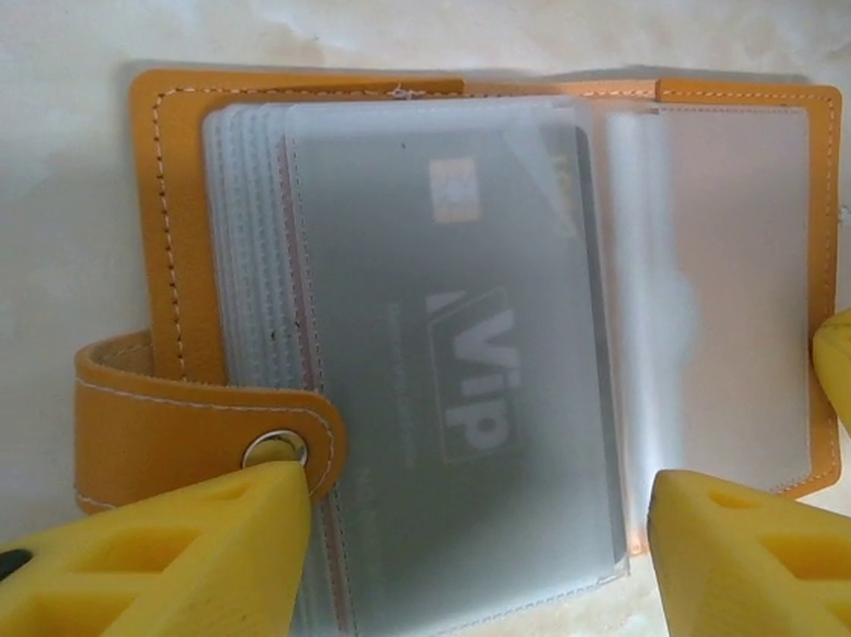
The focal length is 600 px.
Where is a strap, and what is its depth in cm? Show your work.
Position in the image: (153, 436)
Edges: (76, 424), (334, 409)
Span in pixels = √((334 − 76)² + (424 − 409)²) = 258 px
Actual span ≈ 3.6 cm
Depth = focal length × actual span ÷ span in pixels = 600 × 3.6 ÷ 258 = 8.4 cm
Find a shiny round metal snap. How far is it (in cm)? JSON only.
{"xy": [275, 446], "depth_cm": 8.7}
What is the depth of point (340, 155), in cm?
9.7
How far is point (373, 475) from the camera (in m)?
0.099
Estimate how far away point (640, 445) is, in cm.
12.6
